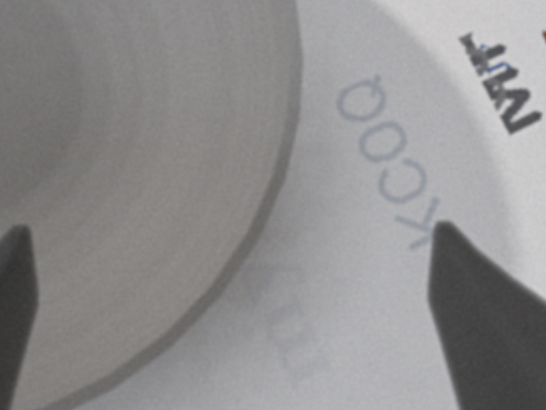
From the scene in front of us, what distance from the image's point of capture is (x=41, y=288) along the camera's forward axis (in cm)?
20.7

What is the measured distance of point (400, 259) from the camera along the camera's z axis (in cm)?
24.1

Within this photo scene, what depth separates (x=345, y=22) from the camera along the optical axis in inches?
9.75

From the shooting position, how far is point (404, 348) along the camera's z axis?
0.24m

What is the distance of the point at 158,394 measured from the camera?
8.68 inches

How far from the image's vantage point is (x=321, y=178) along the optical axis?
0.24 m

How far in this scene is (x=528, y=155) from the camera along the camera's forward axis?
0.834ft

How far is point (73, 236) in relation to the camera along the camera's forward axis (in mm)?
214
